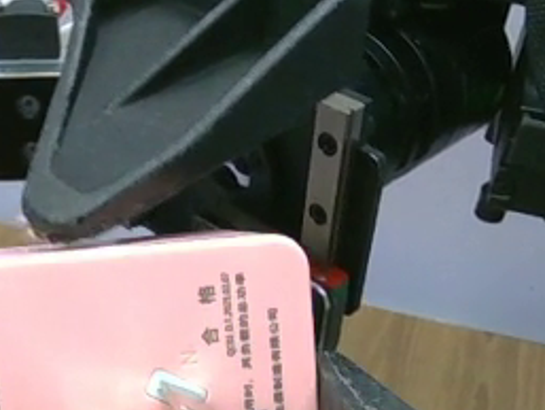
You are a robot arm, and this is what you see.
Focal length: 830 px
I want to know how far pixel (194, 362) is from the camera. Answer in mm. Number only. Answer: 122
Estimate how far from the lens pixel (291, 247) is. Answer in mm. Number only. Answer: 127
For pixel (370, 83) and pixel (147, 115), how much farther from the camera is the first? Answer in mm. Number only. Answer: 90
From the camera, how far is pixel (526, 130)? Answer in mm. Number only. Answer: 253
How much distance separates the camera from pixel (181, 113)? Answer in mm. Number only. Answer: 159
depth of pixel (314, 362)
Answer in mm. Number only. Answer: 128
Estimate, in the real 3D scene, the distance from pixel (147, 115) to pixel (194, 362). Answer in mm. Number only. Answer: 55
